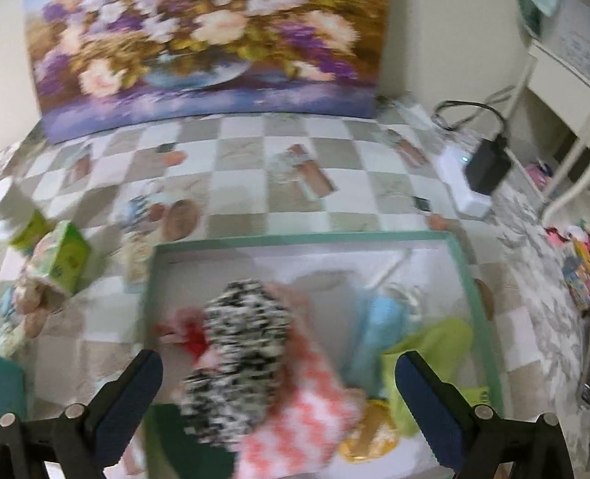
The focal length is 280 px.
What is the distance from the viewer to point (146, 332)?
0.184 metres

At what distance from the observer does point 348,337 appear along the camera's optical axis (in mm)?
222

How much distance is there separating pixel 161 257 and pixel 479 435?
0.820 feet

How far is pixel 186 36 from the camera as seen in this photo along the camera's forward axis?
1.008 feet

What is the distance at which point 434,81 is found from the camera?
1.487 ft

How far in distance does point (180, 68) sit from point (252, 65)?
108mm

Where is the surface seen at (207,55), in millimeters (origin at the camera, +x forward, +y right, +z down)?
(335, -122, -277)

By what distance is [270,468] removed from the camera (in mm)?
112

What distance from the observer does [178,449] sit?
134 mm

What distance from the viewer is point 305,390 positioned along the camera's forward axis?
14.6cm

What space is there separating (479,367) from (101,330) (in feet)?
1.190

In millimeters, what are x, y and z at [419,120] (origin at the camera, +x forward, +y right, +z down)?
(450, 231, -225)

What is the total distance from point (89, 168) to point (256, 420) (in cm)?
40.3

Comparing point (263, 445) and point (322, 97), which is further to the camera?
point (322, 97)

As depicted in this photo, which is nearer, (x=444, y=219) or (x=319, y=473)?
(x=319, y=473)

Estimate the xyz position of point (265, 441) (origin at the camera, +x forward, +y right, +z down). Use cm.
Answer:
(12.1, -1.4, 10.7)

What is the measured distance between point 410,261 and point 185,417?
24.4 cm

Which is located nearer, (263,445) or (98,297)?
(263,445)

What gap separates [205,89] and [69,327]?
37.1cm

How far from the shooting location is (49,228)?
23.4 centimetres

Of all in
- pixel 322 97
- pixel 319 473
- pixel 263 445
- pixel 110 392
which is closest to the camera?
pixel 110 392

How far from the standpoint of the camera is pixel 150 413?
14.8 cm

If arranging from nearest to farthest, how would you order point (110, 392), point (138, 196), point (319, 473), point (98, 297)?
1. point (110, 392)
2. point (319, 473)
3. point (98, 297)
4. point (138, 196)
